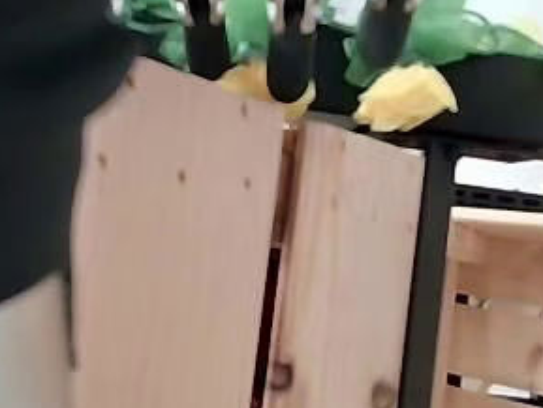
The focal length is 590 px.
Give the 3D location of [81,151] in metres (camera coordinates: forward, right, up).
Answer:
(0.062, -0.020, 0.006)

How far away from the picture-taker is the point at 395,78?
6.13 inches

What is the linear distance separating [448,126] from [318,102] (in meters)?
0.036

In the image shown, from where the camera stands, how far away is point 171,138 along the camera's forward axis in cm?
12.9

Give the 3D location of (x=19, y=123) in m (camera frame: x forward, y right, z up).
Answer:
(0.052, -0.023, 0.007)

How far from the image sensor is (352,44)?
0.538 feet

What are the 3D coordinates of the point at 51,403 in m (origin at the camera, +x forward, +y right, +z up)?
(0.073, -0.028, -0.025)

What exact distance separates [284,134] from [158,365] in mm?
62

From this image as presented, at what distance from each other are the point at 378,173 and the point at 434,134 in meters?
0.023

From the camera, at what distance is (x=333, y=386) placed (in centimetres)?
14.8

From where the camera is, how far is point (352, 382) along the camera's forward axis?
151mm

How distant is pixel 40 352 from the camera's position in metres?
0.068

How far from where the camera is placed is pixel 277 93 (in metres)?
0.152

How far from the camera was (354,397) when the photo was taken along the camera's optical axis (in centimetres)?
15.2

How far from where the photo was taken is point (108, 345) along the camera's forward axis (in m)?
0.119
